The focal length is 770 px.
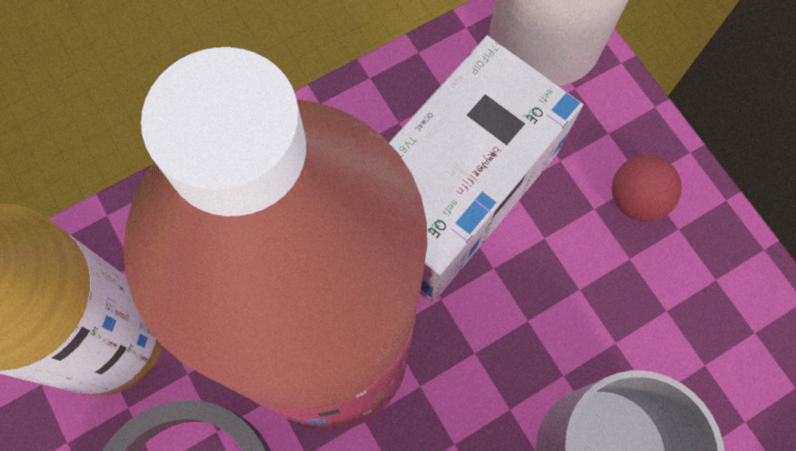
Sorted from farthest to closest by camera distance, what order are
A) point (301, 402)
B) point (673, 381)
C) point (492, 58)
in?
point (492, 58)
point (673, 381)
point (301, 402)

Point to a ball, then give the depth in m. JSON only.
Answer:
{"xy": [646, 188], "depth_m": 0.437}

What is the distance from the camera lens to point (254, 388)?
0.21 m

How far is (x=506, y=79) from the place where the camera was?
1.375 feet

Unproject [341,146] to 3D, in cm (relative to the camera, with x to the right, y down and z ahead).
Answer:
(-1.4, -2.0, 19.0)

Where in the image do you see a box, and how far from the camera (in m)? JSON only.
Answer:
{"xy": [480, 152], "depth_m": 0.406}

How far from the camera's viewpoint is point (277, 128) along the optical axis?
0.15m

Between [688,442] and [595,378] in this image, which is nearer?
[688,442]

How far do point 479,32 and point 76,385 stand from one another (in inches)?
12.80

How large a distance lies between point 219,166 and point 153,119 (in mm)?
16

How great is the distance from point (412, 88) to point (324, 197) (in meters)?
0.33

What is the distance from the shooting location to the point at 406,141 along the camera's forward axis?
407 millimetres

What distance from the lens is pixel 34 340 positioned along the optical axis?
30.6cm

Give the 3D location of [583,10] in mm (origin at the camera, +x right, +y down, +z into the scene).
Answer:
(101, -116, 416)

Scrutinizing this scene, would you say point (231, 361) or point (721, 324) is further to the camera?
point (721, 324)

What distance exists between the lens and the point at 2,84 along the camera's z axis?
1.22m

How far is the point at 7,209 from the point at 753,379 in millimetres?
399

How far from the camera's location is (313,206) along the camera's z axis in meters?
0.17

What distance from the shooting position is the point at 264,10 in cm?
126.2
